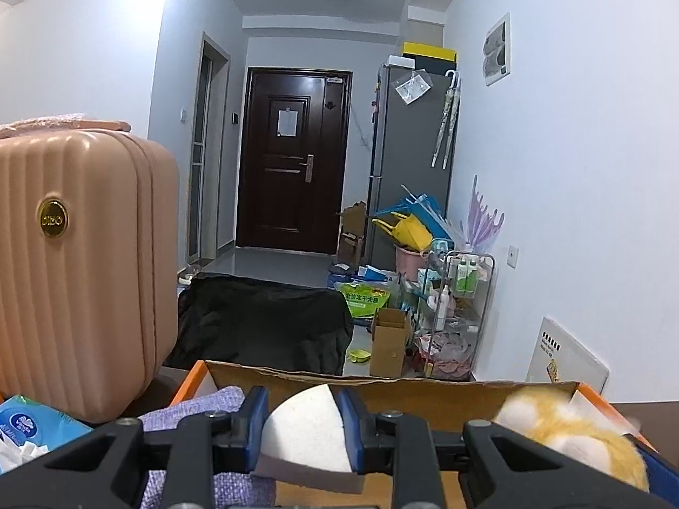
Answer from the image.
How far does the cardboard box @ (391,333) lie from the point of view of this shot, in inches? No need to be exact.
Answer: 77
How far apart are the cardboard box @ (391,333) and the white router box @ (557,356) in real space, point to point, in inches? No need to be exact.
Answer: 37
